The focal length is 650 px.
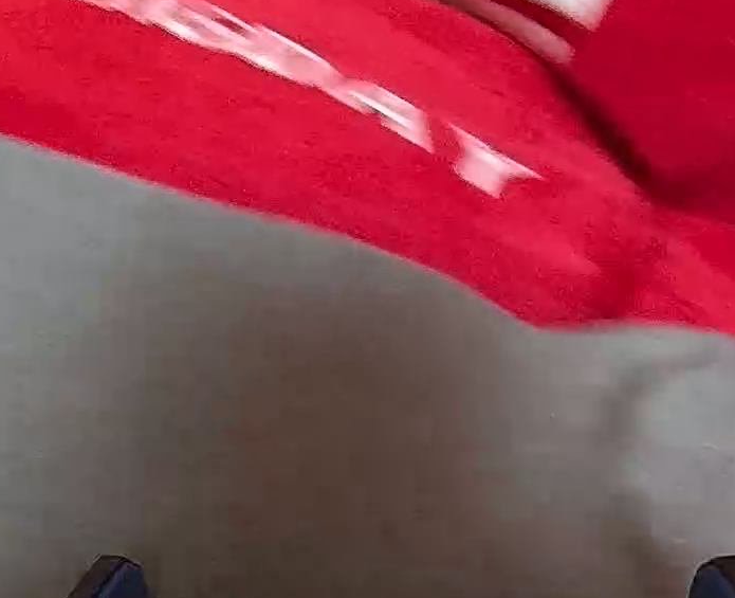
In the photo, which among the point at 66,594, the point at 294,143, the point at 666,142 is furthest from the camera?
the point at 666,142

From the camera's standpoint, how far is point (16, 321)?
124 mm

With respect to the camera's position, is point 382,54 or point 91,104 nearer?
point 91,104

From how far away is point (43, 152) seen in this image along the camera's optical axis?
0.152 meters

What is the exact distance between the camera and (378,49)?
0.224 m

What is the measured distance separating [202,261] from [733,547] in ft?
0.444

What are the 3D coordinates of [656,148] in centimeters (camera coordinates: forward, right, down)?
(26.5, 12.6, -7.0)

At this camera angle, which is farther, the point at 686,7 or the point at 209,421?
the point at 686,7

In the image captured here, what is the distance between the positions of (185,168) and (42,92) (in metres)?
0.054

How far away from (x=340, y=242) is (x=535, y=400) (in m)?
0.057

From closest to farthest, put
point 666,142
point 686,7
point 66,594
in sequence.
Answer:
1. point 66,594
2. point 686,7
3. point 666,142

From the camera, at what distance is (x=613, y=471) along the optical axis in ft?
0.422

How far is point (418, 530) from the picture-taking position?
0.377ft

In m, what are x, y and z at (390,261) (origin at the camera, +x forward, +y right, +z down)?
(0.152, 0.005, -0.009)

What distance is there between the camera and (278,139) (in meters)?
0.180

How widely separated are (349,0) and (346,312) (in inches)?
6.20

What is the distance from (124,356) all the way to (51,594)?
0.049m

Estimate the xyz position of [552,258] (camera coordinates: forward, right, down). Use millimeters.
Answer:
(199, 58, -13)

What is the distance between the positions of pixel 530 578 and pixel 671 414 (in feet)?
0.183

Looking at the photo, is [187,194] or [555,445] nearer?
[555,445]

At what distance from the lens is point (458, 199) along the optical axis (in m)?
0.194

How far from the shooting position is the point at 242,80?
19.0 centimetres

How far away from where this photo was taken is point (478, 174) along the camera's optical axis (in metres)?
0.205
